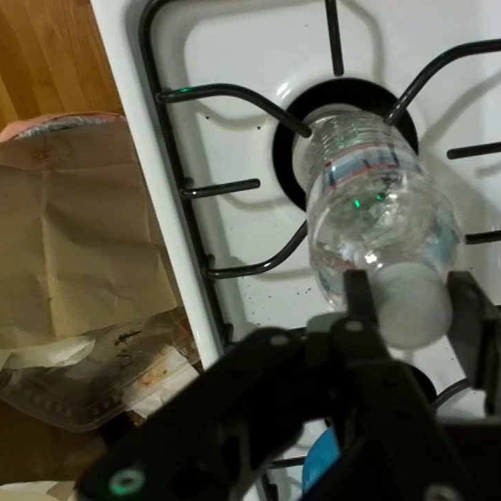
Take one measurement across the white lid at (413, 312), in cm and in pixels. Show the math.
Physical size ≈ 2.8 cm
Opposite edges: (403, 262), (421, 346)
Size in pixels = √((421 - 403)² + (346 - 262)²) = 86 px
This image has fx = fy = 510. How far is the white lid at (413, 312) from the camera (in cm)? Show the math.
Depth = focal length · physical size / size in pixels = 510 · 2.8 / 86 = 16.6 cm
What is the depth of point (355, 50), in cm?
32.6
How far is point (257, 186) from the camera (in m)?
0.35
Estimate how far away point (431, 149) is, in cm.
35.2
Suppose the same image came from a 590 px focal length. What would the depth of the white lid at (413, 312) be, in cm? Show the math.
Depth = focal length · physical size / size in pixels = 590 · 2.8 / 86 = 19.2 cm
